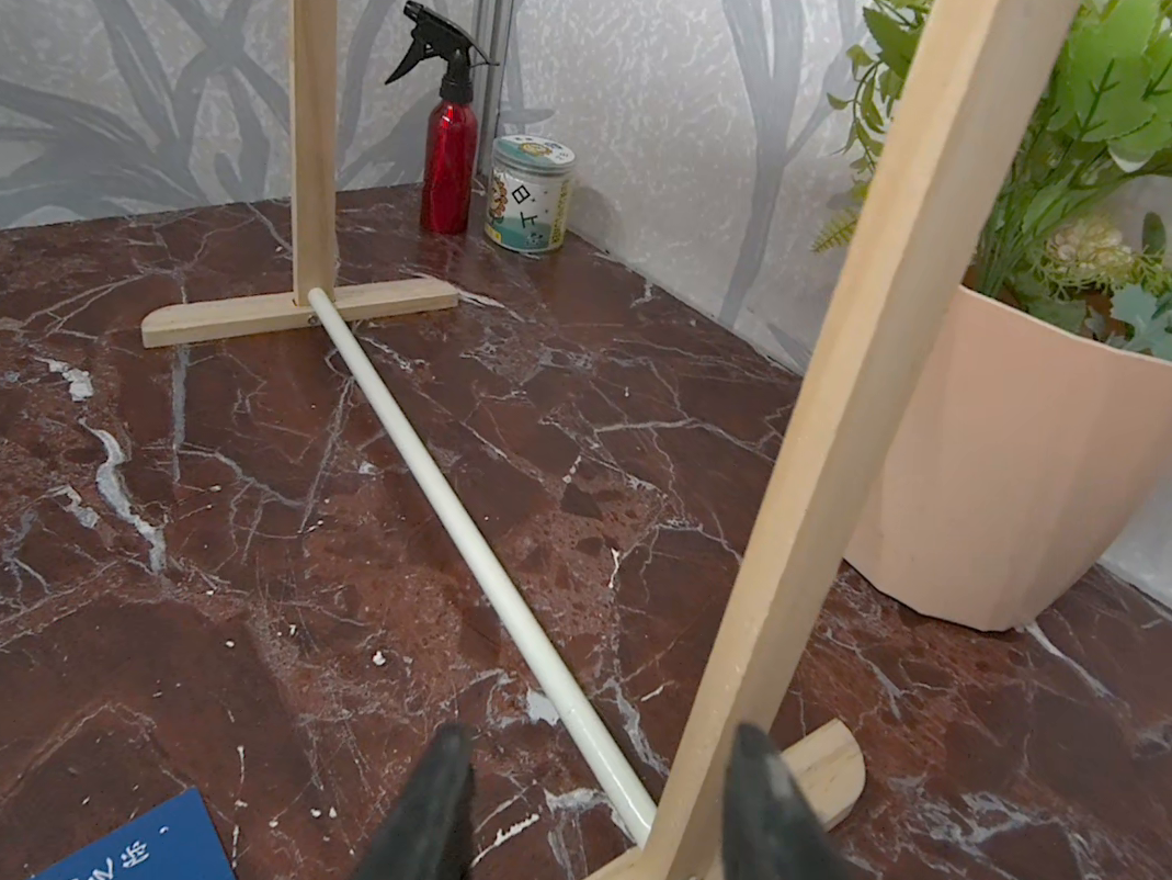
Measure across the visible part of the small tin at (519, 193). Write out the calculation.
Physical size ≈ 7.8 cm
Endpoints: (488, 190), (569, 198)
Apparent size = √((569 − 488)² + (198 − 190)²) = 81 px
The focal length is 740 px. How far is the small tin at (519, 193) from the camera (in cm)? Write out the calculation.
Distance from the camera = focal length × physical size ÷ apparent size = 740 × 7.8 ÷ 81 = 71.3 cm
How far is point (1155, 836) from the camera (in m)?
0.337
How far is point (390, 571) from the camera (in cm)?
37.7
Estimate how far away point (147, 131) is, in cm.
67.5
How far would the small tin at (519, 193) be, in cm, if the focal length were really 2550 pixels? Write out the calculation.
Distance from the camera = focal length × physical size ÷ apparent size = 2550 × 7.8 ÷ 81 = 245.6 cm
